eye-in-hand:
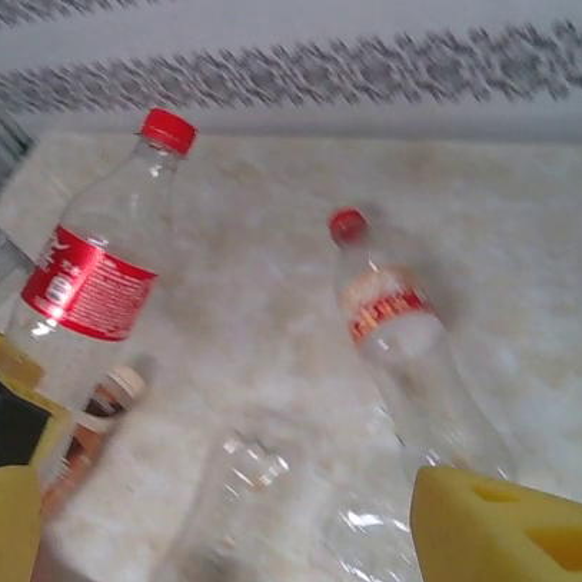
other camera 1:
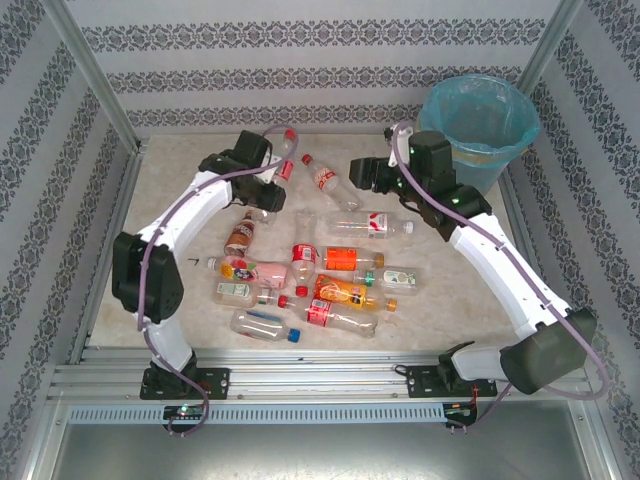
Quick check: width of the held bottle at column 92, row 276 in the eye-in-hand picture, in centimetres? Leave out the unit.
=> 5.9
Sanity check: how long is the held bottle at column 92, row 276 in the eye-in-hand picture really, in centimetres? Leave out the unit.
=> 16.5
